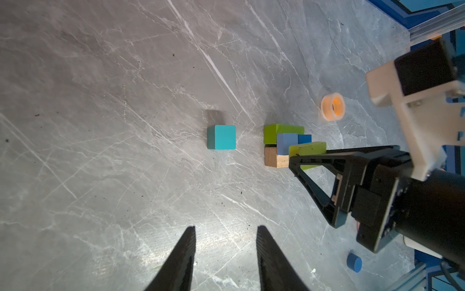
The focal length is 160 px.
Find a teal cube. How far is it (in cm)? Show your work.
Pixel: (221, 137)
Endpoints: (221, 125), (221, 150)
Size in pixels = 150 − 125 = 25 px
Real size ≈ 3.0 cm
Depth = focal length × real size / size in pixels = 160 × 3.0 / 25 = 19.2 cm
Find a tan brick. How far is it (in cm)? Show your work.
Pixel: (275, 160)
Endpoints: (276, 148), (276, 167)
Size in pixels = 167 − 148 = 19 px
Real size ≈ 2.8 cm
Depth = focal length × real size / size in pixels = 160 × 2.8 / 19 = 23.6 cm
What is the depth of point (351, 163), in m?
0.135
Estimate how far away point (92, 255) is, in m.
0.174
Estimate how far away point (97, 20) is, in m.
0.180
